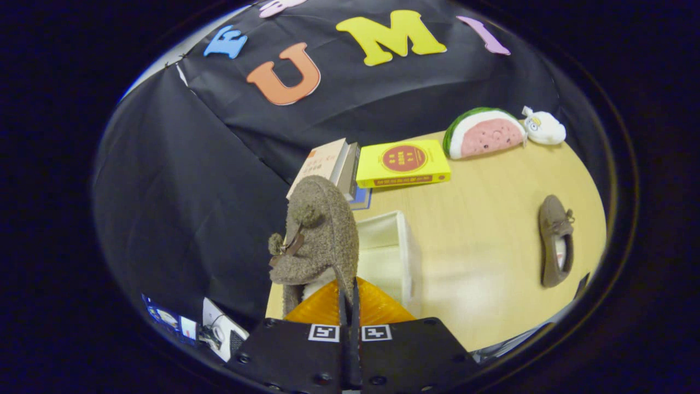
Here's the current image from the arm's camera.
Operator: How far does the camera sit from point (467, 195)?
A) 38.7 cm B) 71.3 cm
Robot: A)
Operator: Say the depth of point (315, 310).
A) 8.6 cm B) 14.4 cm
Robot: A)
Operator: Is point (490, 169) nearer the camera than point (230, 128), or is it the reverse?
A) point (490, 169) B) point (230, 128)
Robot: A)
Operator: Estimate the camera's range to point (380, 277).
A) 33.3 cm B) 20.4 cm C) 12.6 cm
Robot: A)
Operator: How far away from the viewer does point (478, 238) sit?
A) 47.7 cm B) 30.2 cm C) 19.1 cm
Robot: B)
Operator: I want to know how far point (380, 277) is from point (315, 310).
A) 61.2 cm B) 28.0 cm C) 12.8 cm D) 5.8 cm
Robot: B)
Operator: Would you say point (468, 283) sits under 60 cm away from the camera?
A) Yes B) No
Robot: A)
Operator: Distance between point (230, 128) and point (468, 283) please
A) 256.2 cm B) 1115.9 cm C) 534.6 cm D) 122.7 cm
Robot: D)
